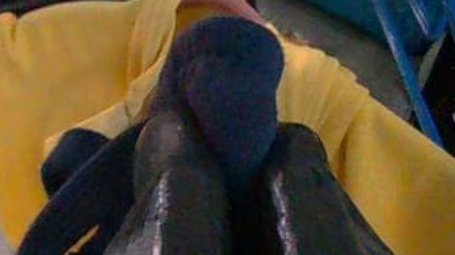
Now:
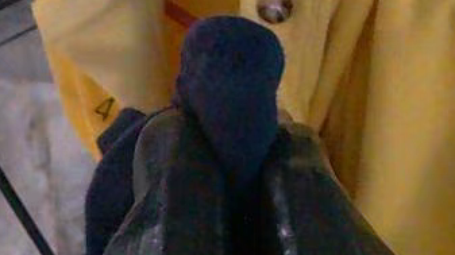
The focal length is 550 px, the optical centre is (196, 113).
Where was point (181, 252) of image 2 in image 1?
on the gripper
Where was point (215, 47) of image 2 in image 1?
on the gripper
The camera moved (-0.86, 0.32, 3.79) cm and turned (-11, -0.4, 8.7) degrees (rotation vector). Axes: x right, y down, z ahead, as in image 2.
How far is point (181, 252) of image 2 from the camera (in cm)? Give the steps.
Same point in image 1: it moves with the camera, so can't triangulate
Estimated depth ≈ 6.0 cm
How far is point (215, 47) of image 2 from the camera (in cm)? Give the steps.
Same point in image 1: it moves with the camera, so can't triangulate
Estimated depth ≈ 7.6 cm
